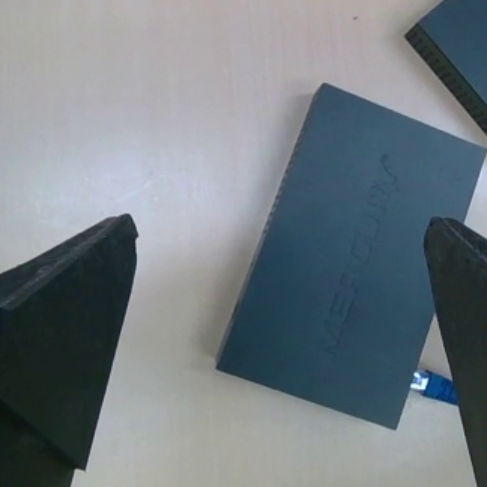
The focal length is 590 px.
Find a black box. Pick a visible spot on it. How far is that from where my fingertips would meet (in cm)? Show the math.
Where the fingertips would meet: at (280, 227), depth ≈ 14.9 cm
Black box: at (334, 311), depth ≈ 30.3 cm
Ahead = object depth − fingertip depth = 30.3 − 14.9 = 15.4 cm
Right of the fingertips ≈ 2.2 cm
Down from the fingertips ≈ 6.0 cm
Distance = √(ahead² + right² + down²) = √(15.4² + 2.2² + 6.0²) = 16.7 cm
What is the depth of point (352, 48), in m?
0.345
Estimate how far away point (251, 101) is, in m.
0.333
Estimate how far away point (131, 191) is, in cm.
31.9
